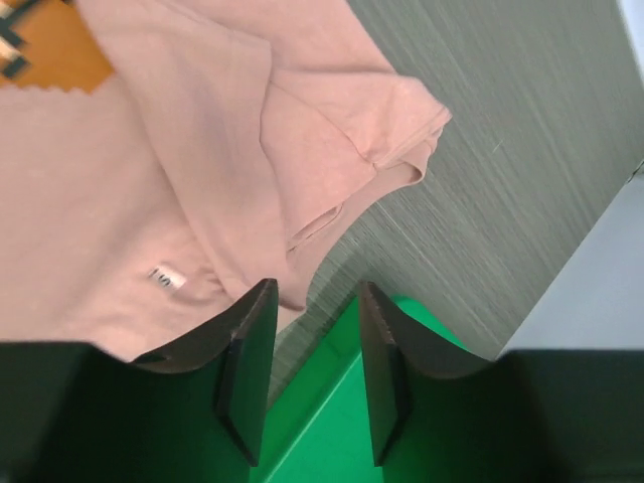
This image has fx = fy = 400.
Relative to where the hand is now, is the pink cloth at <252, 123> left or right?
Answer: The pink cloth at <252, 123> lies to the gripper's left.
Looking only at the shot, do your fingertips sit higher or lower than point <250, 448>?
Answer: In the shot, the fingertips appear higher than point <250, 448>.
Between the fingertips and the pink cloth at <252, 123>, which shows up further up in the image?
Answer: The pink cloth at <252, 123> is further up in the image.
